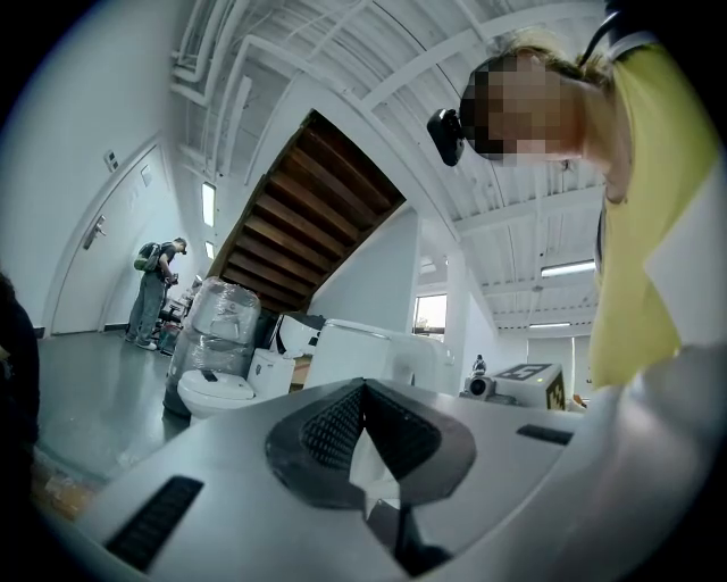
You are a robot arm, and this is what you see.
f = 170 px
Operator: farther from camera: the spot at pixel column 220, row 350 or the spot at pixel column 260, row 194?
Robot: The spot at pixel column 260, row 194.
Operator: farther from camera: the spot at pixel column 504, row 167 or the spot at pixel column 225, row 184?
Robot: The spot at pixel column 225, row 184.
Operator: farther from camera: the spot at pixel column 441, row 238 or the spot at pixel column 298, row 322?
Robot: The spot at pixel column 441, row 238.
